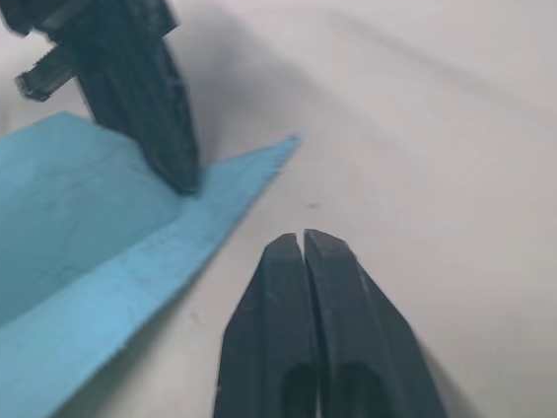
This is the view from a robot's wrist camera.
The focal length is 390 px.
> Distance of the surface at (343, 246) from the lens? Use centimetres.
8.1
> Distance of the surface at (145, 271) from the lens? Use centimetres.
11.3
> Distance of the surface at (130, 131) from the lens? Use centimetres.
13.4
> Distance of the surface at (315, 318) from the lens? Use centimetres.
6.7
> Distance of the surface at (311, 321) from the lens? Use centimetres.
6.5
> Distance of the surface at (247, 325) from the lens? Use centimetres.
6.5
